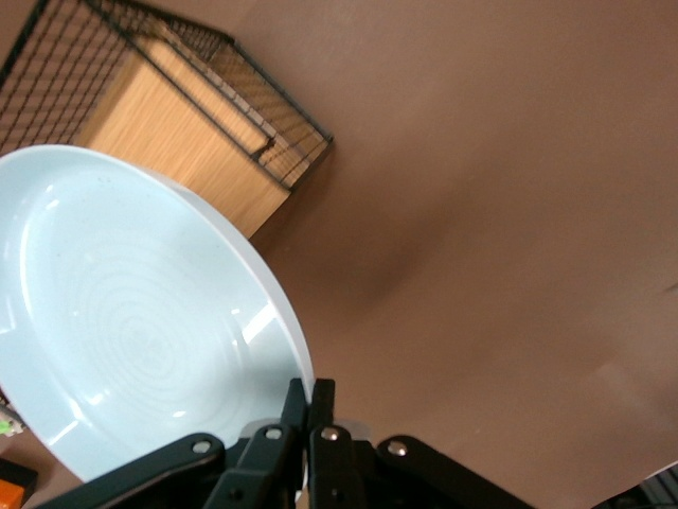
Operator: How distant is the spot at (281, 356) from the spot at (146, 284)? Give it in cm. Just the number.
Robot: 6.6
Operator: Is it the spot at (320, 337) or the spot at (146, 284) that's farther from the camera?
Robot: spot at (320, 337)
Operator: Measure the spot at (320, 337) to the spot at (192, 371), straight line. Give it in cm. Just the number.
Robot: 39.1
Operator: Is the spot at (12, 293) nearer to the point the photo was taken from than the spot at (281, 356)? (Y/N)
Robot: N
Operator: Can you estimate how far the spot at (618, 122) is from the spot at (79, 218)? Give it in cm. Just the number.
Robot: 49.6
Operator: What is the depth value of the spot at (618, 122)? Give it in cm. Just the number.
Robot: 43.1
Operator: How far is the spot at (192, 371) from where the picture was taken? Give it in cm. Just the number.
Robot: 18.2
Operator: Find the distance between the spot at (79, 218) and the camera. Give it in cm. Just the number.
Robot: 17.0
